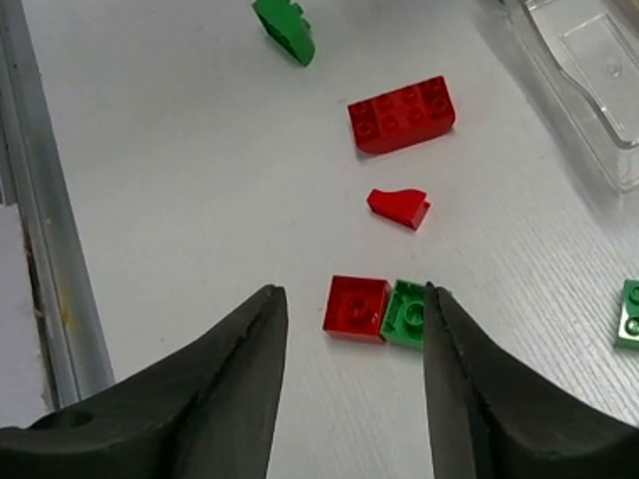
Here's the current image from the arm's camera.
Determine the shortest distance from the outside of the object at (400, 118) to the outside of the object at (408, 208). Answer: around 3cm
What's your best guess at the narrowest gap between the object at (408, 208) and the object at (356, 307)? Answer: around 4cm
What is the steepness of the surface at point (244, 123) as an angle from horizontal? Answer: around 0 deg
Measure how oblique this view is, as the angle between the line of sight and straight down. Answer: around 29 deg
